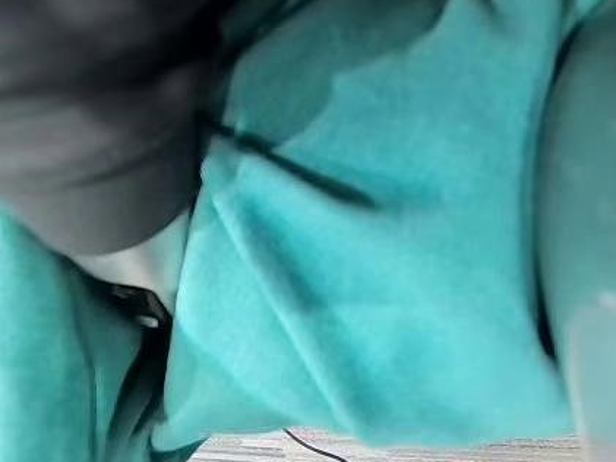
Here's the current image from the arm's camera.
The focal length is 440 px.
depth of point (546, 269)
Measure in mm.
78 millimetres.
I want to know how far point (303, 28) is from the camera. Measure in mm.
75 millimetres.
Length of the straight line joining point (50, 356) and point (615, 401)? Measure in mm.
96 millimetres.
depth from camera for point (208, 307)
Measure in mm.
80 millimetres.
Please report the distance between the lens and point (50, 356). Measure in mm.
80 millimetres.
